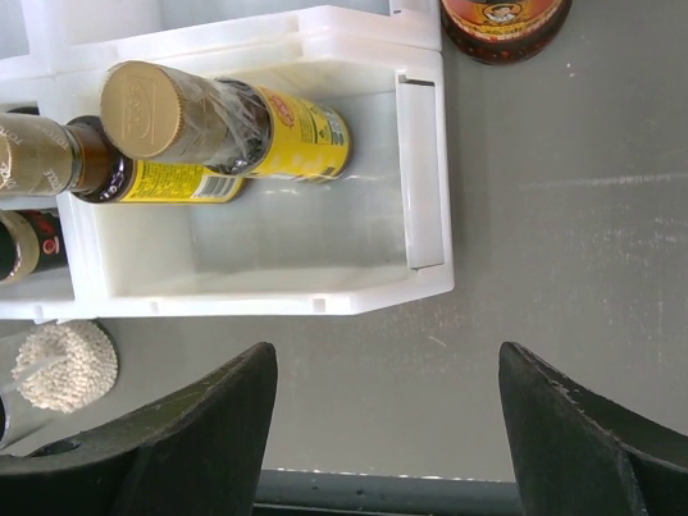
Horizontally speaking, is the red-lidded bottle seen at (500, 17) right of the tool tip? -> Yes
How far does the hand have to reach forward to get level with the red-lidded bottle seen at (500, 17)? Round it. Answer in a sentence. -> The approach-axis offset between the TCP and the red-lidded bottle seen at (500, 17) is 13 centimeters.
